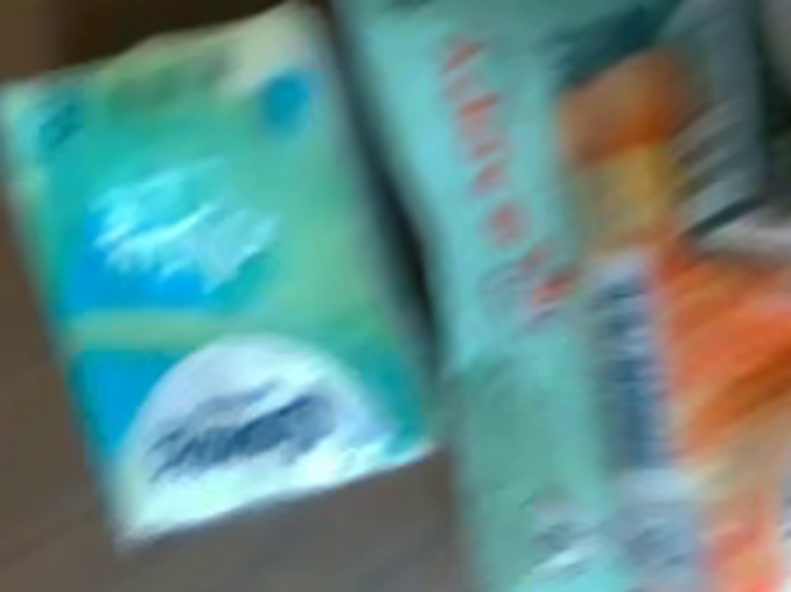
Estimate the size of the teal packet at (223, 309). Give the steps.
True size ≈ 7.5 cm
Opposite edges: (144, 42), (280, 499)
Apparent size = √((280 − 144)² + (499 − 42)²) = 477 px
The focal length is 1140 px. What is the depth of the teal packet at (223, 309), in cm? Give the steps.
Depth = focal length × true size / apparent size = 1140 × 7.5 / 477 = 17.9 cm
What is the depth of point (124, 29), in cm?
20.3
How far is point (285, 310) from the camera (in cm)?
17.4
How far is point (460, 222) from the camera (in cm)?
17.8
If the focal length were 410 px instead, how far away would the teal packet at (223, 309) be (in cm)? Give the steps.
Depth = focal length × true size / apparent size = 410 × 7.5 / 477 = 6.4 cm
